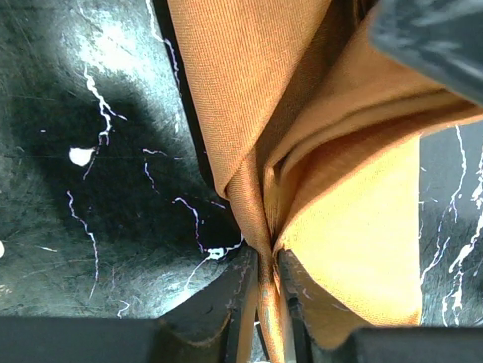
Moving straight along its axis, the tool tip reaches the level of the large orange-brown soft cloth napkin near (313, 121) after 0.6 in.
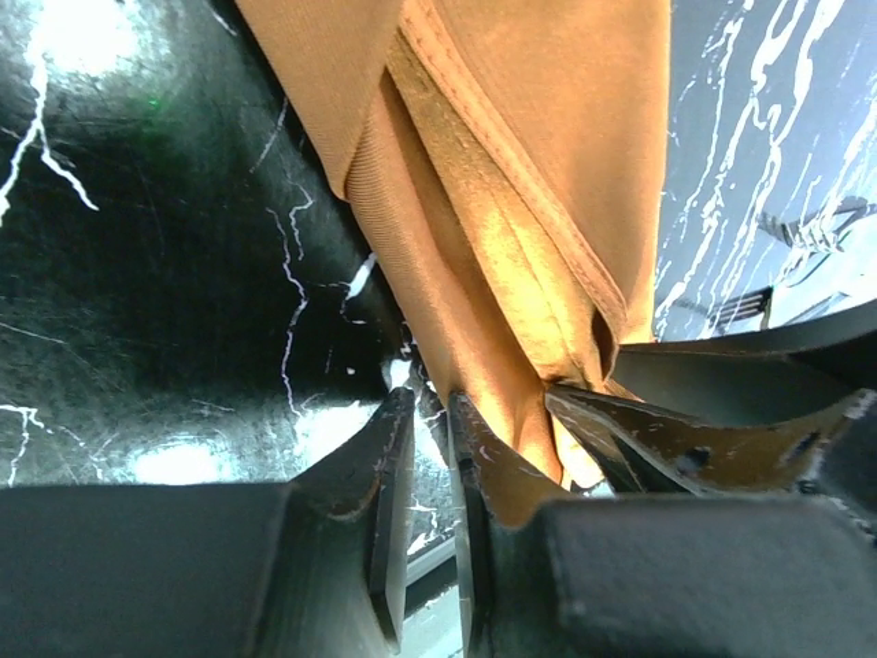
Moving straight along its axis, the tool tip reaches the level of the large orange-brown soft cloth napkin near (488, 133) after 1.0 in.
